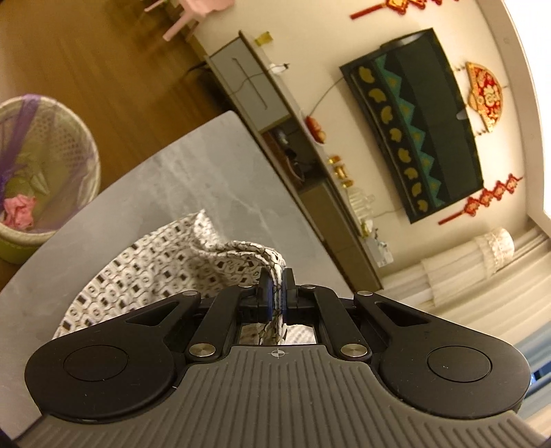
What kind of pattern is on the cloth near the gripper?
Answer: The cloth has a leopard-like pattern of dark spots on a light background.
Estimate depth: the spot at pixel (431,289). Reply in plain English.
Answer: 2.04m from the camera.
Please estimate how far the low cabinet @ (275,145) lies from the television @ (423,120). Reply in plain English.
Answer: Just about 1.18m.
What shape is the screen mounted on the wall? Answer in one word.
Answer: Rectangular
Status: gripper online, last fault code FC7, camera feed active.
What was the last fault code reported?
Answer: The last fault code reported was FC7.
Where along the depth axis is the low cabinet @ (275,145), counting from the camera? Reply in plain English.
Answer: Estimated at 1.75m.
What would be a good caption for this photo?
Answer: A black gripper reaches over a spotted cloth in a living room with festive decorations on the wall.
What is the Euclidean distance between the spot at pixel (456,100) and the spot at pixel (469,249)? Reply in plain English.
Answer: Somewhere around 1.37m.
